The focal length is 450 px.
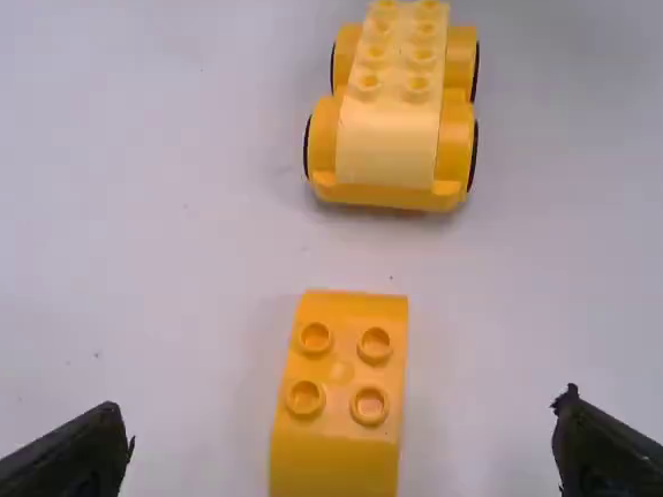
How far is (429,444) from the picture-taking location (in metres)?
0.124

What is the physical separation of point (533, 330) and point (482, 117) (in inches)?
3.91

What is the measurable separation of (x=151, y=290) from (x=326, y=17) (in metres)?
0.177

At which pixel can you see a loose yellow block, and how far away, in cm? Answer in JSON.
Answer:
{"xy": [334, 466], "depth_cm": 10.7}

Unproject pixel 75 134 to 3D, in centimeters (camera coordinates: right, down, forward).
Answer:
(-12.1, -5.4, 21.5)

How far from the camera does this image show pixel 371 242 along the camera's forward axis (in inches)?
6.45

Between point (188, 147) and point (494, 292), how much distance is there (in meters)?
0.142

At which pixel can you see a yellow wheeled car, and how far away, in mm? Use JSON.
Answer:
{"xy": [386, 142], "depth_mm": 143}

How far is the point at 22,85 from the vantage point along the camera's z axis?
0.241 meters

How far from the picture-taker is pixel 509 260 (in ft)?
0.507

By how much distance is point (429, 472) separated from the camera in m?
0.120

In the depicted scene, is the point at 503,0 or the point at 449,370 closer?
the point at 449,370

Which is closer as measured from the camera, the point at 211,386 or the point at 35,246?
the point at 211,386

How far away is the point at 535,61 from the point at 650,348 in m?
0.142

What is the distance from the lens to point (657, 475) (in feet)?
0.205

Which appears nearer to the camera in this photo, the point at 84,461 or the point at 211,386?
the point at 84,461

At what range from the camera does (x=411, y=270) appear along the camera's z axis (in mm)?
156

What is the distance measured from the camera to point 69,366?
0.148 m

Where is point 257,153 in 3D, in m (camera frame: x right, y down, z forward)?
(-0.032, -0.040, 0.195)
